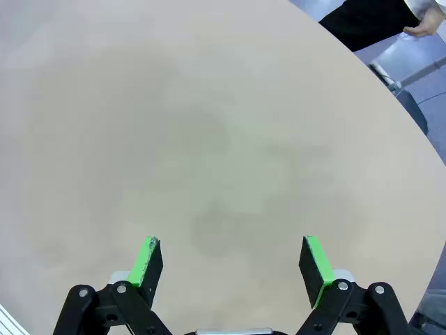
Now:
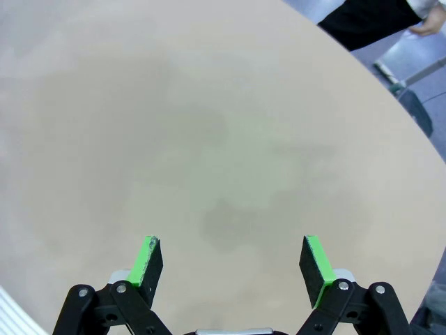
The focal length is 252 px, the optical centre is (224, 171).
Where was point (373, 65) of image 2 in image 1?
[369, 66]
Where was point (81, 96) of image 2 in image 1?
[74, 91]
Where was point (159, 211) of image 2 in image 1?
[154, 211]
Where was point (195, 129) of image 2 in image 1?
[191, 125]
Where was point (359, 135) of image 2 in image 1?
[358, 133]
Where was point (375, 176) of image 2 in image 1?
[375, 176]
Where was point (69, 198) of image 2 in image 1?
[60, 196]
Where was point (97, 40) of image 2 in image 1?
[91, 34]
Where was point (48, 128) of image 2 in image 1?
[39, 123]
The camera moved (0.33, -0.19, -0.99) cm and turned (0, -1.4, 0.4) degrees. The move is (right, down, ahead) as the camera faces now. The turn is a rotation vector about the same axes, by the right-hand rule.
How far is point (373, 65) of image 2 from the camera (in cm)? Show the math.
Match in image 1: (369, 66)
Lens distortion: too large to triangulate
Estimated depth ≈ 143.7 cm
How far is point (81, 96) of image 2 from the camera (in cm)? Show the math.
Match in image 1: (74, 91)
Lens distortion: too large to triangulate
Estimated depth ≈ 26.4 cm
